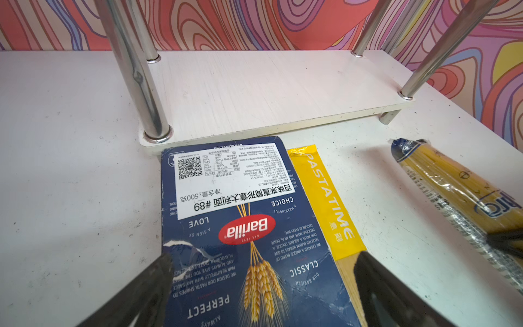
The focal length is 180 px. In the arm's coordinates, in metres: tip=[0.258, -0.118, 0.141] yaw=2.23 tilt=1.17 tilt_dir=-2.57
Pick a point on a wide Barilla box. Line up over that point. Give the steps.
Wide Barilla box: pixel (249, 226)
Where the gripper would land: (247, 282)
Gap right in the picture ~ -0.001 m
Gap up in the picture ~ 0.039 m
Picture right, in the arm's axes = (cos(yaw), sin(yaw)) = (cos(2.23), sin(2.23)) = (-0.612, 0.790)
Picture up, in the arm's axes = (-sin(yaw), cos(yaw)) = (-0.790, -0.612)
Move = gap right * picture right + gap up * picture up = -0.001 * (-0.612, 0.790) + 0.039 * (-0.790, -0.612) = (-0.030, -0.025) m
Goal = tip + move = (0.258, -0.118) + (-0.030, -0.025) = (0.228, -0.143) m
Length of the move = sqrt((-0.030)**2 + (-0.025)**2) = 0.039 m
Already lined up (within 0.02 m)? 0.039 >= 0.02, so no
